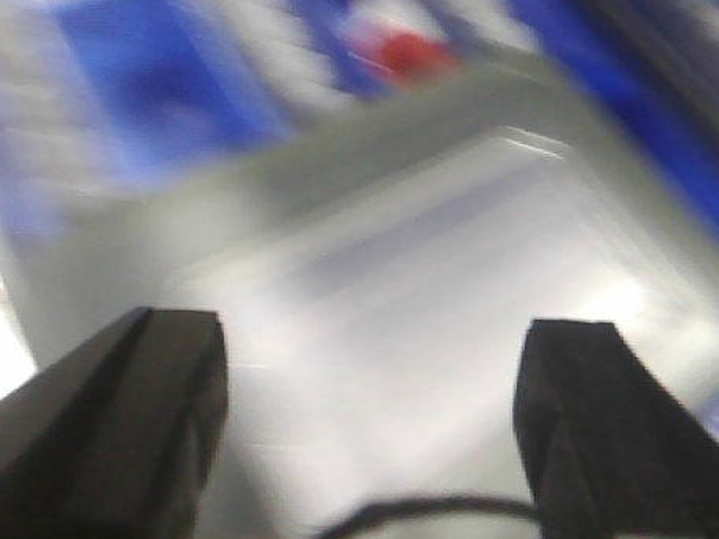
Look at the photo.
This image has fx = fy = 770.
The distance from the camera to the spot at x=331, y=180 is 44.1 centimeters.
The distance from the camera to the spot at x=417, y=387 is 40.7 centimeters.
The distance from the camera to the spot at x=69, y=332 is 34.1 centimeters.
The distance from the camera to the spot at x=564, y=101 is 52.6 centimeters.
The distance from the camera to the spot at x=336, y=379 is 39.7 centimeters.
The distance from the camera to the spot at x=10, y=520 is 7.3 centimeters.
